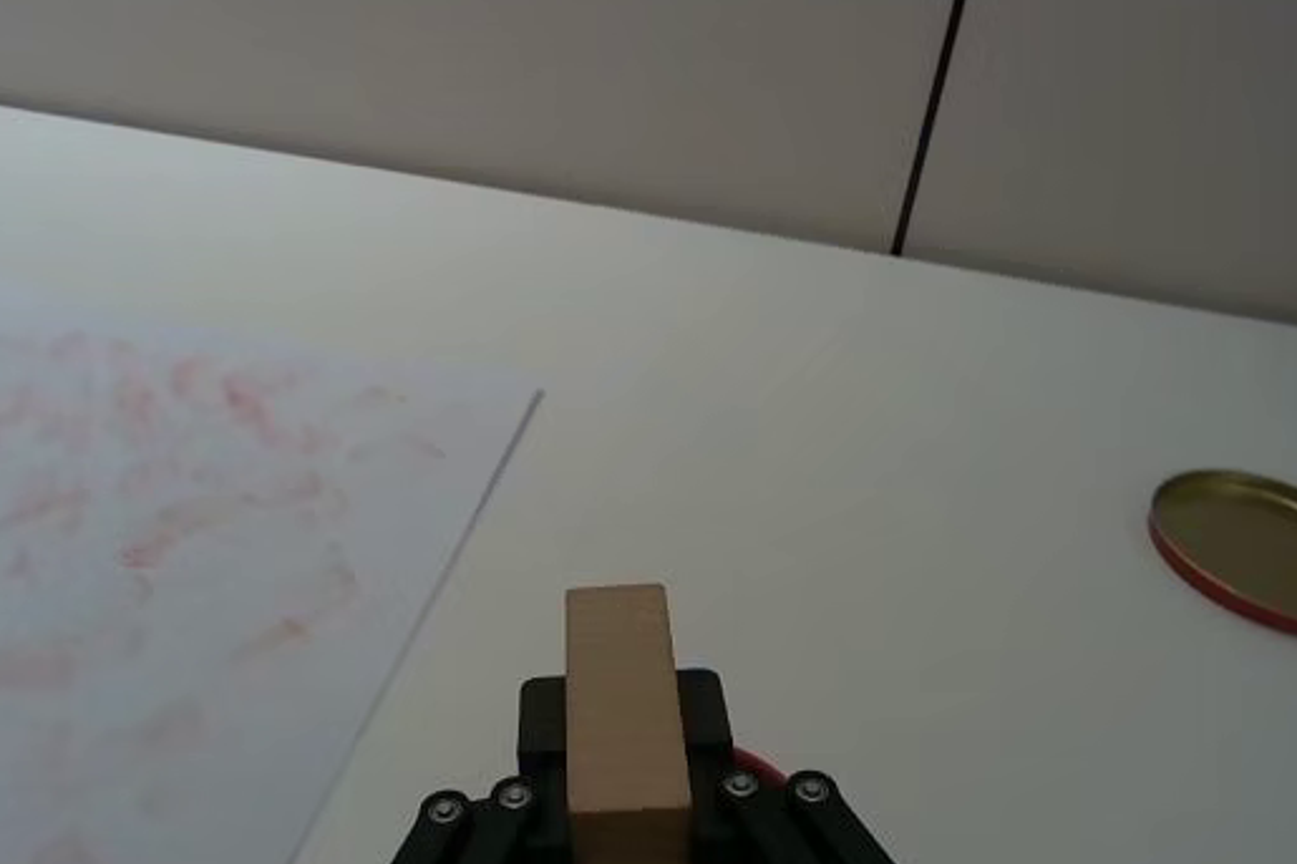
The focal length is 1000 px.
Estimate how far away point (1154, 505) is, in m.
0.28
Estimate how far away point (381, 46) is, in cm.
42.2
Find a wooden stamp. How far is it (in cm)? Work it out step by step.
Pixel: (620, 678)
Endpoints: (565, 749), (683, 743)
Apparent size = √((683 - 565)² + (749 - 743)²) = 118 px
Actual size ≈ 1.8 cm
Depth = focal length · actual size / apparent size = 1000 · 1.8 / 118 = 15.3 cm
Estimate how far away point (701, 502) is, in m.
0.28
